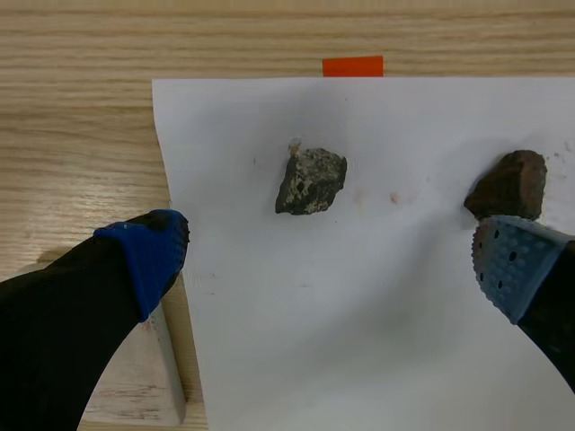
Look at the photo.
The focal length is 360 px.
how wide the dark grey rough mineral @ (310, 179) is?
Answer:
2.1 cm.
From the camera, how far is the dark grey rough mineral @ (310, 179)?
Answer:
11.6 cm.
Which is closer to the camera if you compare the reddish-brown mineral @ (510, 182) and the white paper sheet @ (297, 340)?
Answer:
The reddish-brown mineral.
Distance between the reddish-brown mineral @ (510, 182) and the white paper sheet please
Answer:
11.7 cm.
